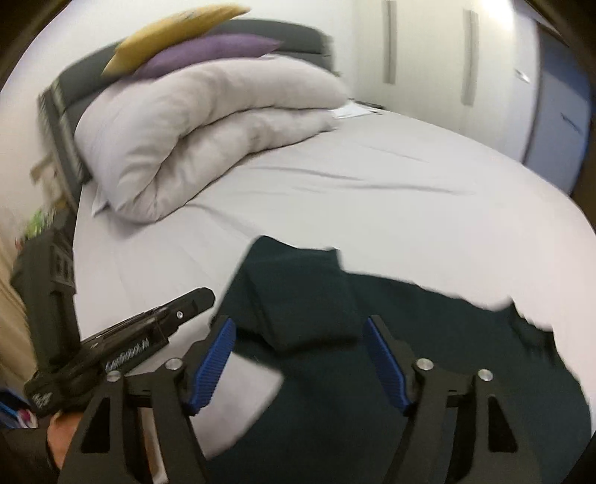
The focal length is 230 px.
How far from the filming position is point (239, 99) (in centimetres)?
49.1

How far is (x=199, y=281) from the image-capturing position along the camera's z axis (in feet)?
1.00

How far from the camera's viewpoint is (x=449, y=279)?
275mm

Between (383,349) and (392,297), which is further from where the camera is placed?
(392,297)

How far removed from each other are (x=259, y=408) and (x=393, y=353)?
15.6 centimetres

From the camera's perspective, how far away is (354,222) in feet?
1.24

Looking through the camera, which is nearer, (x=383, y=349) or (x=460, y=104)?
(x=383, y=349)

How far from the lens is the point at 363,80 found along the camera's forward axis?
2018 millimetres

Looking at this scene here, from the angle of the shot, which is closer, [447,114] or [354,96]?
[447,114]

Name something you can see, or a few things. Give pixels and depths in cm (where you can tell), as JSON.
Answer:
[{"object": "rolled white duvet", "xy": [209, 137], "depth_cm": 47.9}, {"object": "garment", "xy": [332, 316], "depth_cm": 21.9}, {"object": "purple cushion", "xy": [209, 56]}, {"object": "yellow cushion", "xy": [174, 33]}]

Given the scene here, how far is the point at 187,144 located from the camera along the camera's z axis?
45.3 centimetres

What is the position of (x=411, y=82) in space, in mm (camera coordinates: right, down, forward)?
(1202, -1846, 1679)

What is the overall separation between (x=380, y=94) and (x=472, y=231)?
8.284 ft

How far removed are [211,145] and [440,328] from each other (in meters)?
0.58

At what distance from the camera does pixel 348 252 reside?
1.066 ft

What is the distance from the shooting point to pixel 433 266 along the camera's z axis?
296 millimetres

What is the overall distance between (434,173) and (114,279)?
798mm

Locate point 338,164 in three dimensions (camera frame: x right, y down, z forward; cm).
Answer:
(10.5, -23.9, 55.4)
